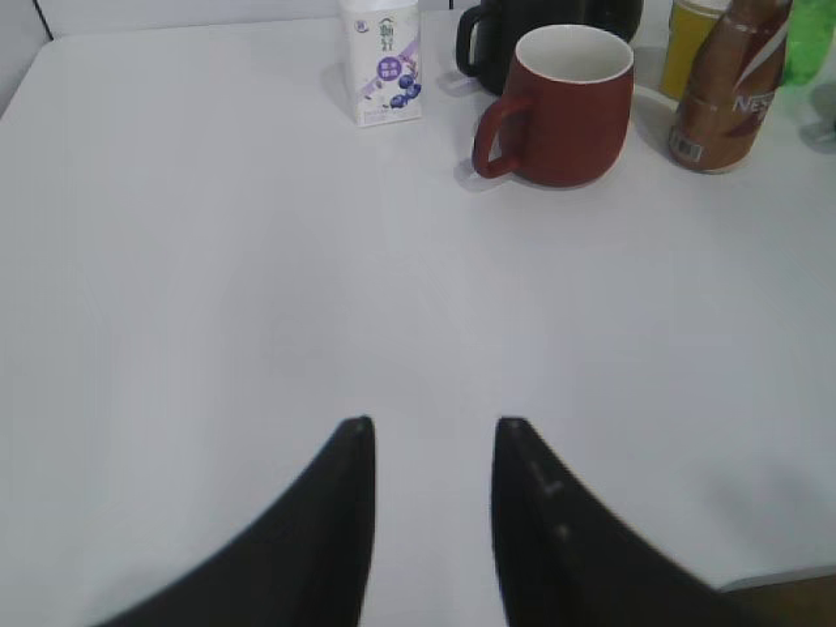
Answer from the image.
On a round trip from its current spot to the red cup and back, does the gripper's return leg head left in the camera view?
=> yes
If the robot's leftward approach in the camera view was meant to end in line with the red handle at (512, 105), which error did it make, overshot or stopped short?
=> overshot
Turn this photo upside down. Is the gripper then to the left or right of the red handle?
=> right
